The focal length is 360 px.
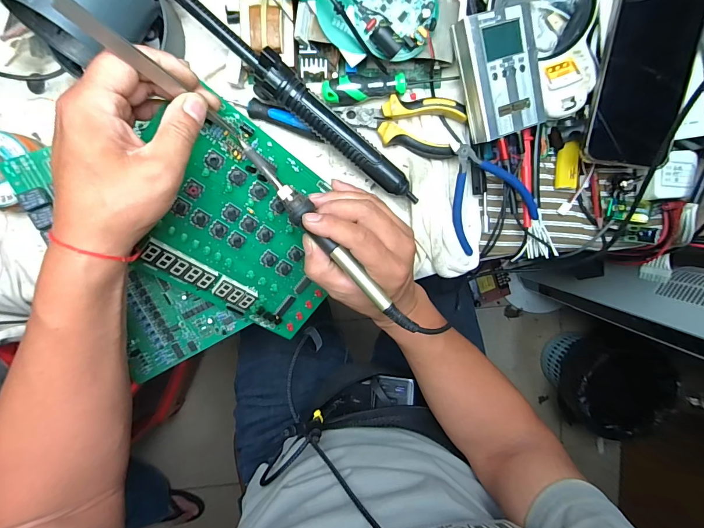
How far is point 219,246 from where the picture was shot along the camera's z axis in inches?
13.08

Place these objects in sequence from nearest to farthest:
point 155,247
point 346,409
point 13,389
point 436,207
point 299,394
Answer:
1. point 13,389
2. point 155,247
3. point 436,207
4. point 346,409
5. point 299,394

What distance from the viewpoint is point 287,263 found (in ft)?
1.185

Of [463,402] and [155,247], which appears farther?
[463,402]

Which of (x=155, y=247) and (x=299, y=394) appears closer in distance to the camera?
(x=155, y=247)

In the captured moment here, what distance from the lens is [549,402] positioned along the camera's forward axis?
3.738ft

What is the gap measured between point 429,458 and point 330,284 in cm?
23.0

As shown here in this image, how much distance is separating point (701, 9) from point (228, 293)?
49.3 cm

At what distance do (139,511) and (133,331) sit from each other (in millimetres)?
957

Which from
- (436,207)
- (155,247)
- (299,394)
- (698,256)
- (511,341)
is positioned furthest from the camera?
(511,341)

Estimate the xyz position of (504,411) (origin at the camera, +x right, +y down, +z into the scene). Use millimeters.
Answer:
(158, 153, 375)

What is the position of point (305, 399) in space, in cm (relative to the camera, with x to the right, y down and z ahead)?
(-6.7, 19.2, 51.5)

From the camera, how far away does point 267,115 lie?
353 mm

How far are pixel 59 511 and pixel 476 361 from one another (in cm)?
36.9

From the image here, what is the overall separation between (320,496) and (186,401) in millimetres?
913

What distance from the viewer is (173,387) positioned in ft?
3.119

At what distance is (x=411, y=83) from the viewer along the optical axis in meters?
0.361

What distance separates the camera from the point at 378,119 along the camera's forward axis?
0.353 metres

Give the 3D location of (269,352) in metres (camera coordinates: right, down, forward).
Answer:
(-0.119, 0.128, 0.526)

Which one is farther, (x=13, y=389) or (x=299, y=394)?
(x=299, y=394)

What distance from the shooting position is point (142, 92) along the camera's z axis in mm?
239

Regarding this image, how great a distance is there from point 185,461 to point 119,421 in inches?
38.77

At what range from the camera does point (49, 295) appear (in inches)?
9.00
